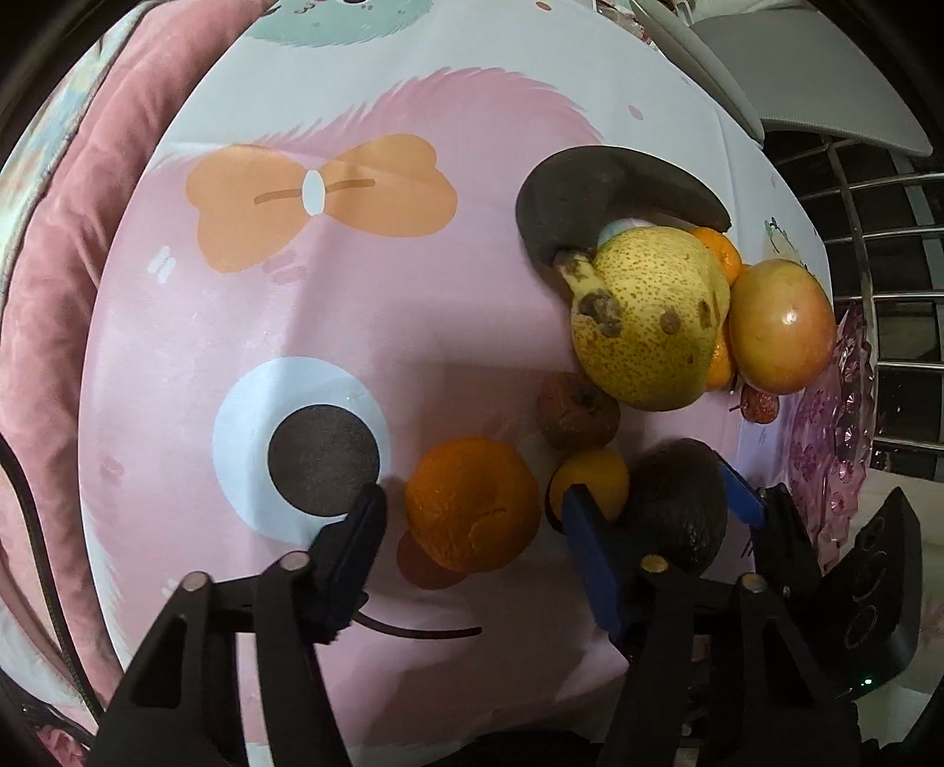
Query: How broad is the large orange at pixel (473, 504)? Roughly is fine.
Result: 0.04m
Query: Between the large orange at pixel (473, 504) and the dark avocado at pixel (677, 501), what's closest to the camera?
Result: the large orange
